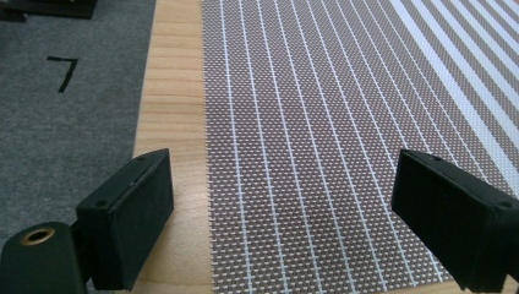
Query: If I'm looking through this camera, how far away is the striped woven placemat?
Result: 14.1 cm
